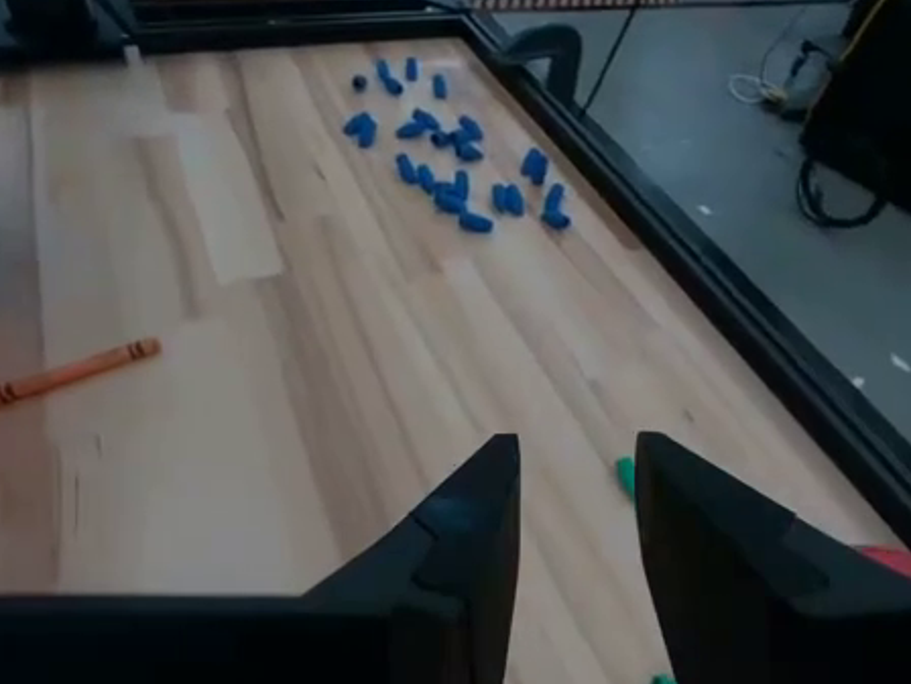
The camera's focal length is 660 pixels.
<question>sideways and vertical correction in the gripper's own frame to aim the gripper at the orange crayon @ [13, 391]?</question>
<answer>Left by 0.259 m / down by 0.079 m.</answer>
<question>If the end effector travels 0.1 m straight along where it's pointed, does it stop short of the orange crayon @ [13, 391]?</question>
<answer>Yes.</answer>
